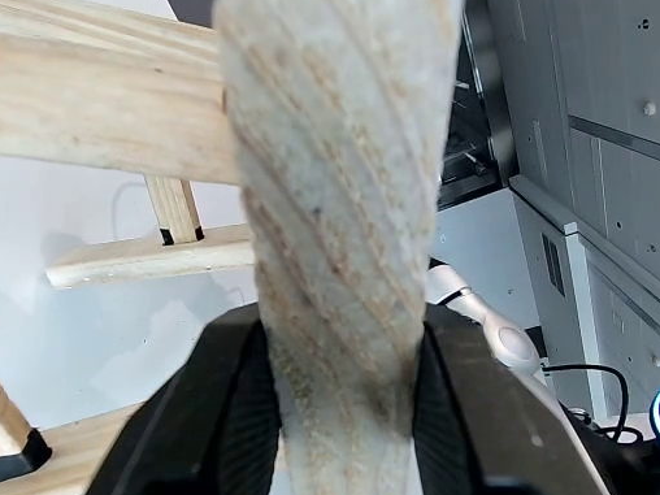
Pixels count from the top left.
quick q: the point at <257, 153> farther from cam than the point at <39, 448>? Nope.
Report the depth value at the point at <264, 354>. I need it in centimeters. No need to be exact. 7 centimeters.
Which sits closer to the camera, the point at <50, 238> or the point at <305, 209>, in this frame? The point at <305, 209>.
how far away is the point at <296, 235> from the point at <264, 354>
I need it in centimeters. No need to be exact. 2 centimeters.
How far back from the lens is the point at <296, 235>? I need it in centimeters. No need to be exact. 6 centimeters.
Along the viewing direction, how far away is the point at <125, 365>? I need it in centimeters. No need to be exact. 32 centimeters.
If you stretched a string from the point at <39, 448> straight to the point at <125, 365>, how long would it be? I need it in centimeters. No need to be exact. 21 centimeters.
